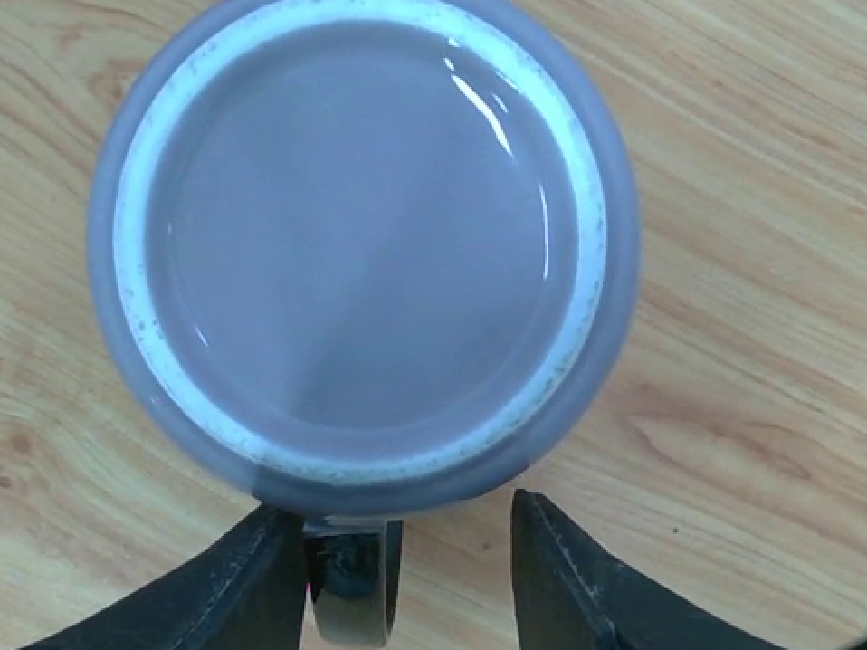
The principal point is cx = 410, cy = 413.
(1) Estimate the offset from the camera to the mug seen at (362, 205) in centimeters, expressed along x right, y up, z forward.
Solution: (-0.7, 2.9, 10.9)
